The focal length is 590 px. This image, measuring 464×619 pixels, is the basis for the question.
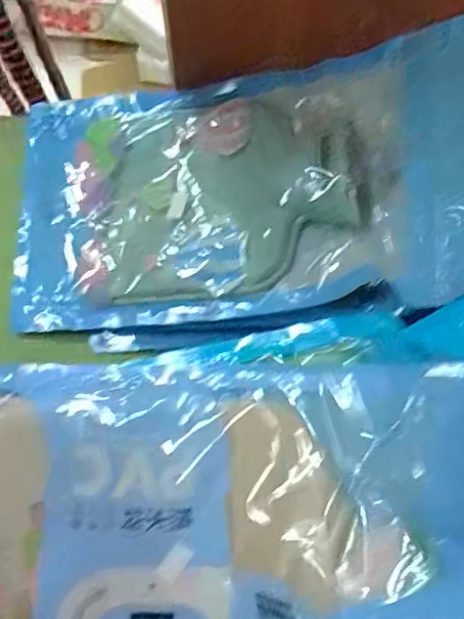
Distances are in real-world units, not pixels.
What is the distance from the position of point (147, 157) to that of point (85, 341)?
14.4 centimetres

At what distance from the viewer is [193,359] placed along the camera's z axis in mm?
363

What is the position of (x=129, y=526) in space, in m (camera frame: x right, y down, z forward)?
(-0.059, 0.123, 0.332)

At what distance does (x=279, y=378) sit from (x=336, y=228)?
0.10m

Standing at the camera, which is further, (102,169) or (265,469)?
(102,169)

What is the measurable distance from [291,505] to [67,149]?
311mm

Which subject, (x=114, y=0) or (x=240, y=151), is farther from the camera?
(x=114, y=0)

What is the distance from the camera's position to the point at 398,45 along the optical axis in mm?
401

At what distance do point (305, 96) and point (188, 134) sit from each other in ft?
0.29

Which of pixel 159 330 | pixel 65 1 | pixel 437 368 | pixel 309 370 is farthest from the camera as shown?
pixel 65 1

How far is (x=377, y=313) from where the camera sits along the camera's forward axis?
0.35m

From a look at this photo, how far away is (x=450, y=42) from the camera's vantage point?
1.238ft

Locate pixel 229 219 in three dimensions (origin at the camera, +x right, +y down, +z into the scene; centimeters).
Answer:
(-0.2, -6.2, 40.7)

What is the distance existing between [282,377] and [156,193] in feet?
0.56

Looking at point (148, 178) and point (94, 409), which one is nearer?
point (94, 409)

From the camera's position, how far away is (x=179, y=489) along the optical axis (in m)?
0.34

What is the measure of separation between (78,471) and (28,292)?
141 mm

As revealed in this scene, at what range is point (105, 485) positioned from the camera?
0.34m

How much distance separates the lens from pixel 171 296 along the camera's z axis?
40.5 centimetres

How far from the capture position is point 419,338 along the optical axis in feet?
1.07

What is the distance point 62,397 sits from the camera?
0.36m

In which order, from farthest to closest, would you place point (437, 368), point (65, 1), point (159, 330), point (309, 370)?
1. point (65, 1)
2. point (159, 330)
3. point (309, 370)
4. point (437, 368)

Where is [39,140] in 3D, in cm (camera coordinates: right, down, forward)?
(-15.1, -13.1, 45.7)
